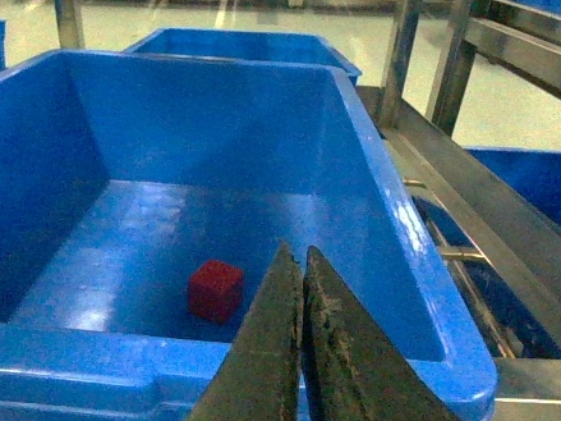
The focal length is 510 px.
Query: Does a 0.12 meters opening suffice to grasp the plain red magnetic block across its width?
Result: Yes
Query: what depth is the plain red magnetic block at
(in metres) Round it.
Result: 0.42 meters from the camera.
